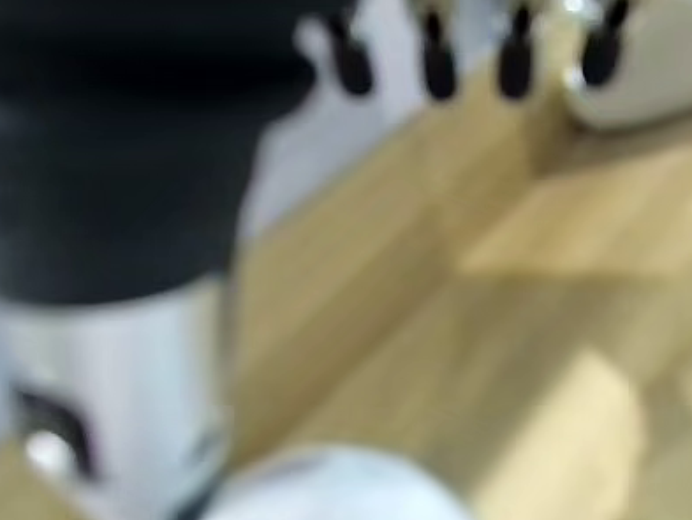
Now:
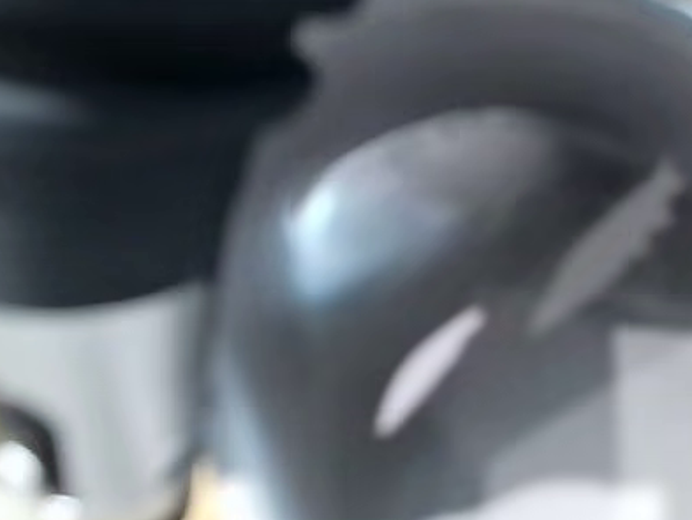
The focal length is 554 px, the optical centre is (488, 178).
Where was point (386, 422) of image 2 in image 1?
out of view
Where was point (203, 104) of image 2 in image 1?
on the gripper
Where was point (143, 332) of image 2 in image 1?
on the gripper
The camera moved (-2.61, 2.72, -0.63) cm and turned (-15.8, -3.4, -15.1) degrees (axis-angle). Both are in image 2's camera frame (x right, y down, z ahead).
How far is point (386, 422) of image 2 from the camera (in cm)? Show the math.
Match in image 1: out of view, so can't triangulate
Depth ≈ 13.2 cm
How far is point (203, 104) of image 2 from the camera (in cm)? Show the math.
Match in image 1: it moves with the camera, so can't triangulate
Depth ≈ 5.7 cm
